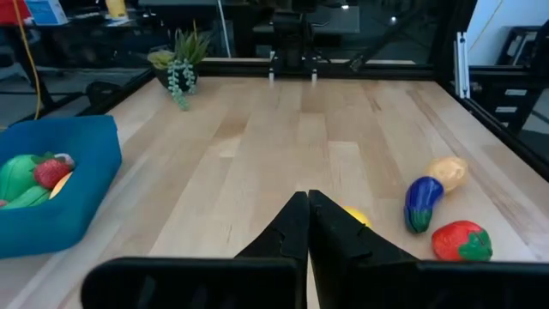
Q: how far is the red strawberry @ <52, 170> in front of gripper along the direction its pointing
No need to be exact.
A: 0.19m.
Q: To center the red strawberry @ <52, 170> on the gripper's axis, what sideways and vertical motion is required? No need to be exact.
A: 0.27m left and 0.07m down.
